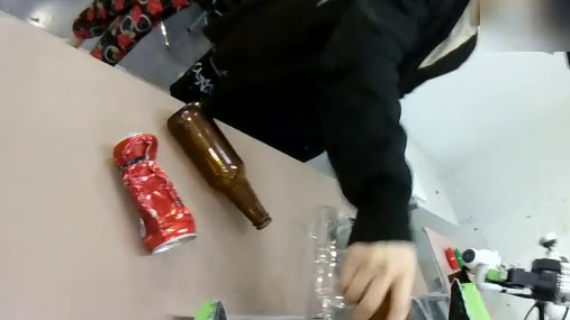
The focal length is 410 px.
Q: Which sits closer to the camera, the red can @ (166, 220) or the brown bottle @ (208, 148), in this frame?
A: the red can
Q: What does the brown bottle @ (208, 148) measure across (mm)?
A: 53 millimetres
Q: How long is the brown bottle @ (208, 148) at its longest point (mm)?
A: 194 millimetres
